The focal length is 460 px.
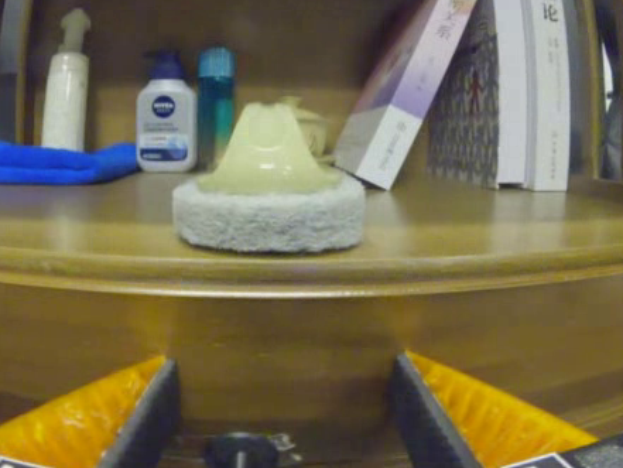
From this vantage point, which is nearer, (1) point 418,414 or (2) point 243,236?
(1) point 418,414

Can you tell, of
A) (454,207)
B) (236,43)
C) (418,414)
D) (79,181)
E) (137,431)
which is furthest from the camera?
(236,43)

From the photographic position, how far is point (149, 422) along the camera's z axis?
0.358 feet

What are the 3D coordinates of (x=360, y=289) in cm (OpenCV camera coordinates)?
(1.6, 2.0, 14.4)

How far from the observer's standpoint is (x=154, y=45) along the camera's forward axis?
427mm

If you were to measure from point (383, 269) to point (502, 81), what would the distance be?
26.0 cm

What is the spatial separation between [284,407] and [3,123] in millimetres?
425

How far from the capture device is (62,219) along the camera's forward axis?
0.628 feet

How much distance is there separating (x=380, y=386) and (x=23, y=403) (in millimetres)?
138

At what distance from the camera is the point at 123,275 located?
0.138 metres

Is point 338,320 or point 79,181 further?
point 79,181

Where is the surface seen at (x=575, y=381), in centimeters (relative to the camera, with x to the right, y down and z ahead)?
(11.6, 7.7, 16.5)

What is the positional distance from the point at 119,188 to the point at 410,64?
237 millimetres

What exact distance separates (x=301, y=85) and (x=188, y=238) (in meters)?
0.351

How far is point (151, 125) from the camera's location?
411 mm

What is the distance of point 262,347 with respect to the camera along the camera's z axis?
0.142m

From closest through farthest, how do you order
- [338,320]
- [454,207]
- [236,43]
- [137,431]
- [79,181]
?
[137,431]
[338,320]
[454,207]
[79,181]
[236,43]

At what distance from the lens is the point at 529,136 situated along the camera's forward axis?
33.1 centimetres

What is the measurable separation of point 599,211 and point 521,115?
128mm

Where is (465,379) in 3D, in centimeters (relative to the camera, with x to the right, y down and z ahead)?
(4.8, 5.2, 12.9)

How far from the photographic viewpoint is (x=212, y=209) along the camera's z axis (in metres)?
0.151

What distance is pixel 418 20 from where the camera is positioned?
1.095ft

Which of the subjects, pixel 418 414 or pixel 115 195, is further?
pixel 115 195
